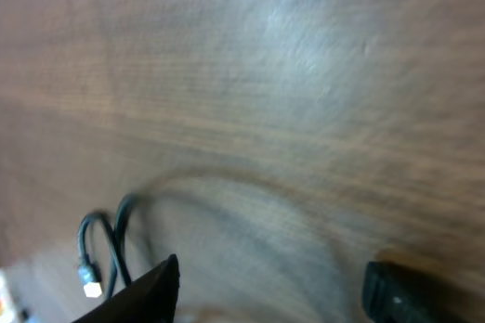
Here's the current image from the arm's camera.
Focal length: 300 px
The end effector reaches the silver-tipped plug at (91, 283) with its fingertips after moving 16.3 cm left, 13.1 cm down and 12.1 cm forward.
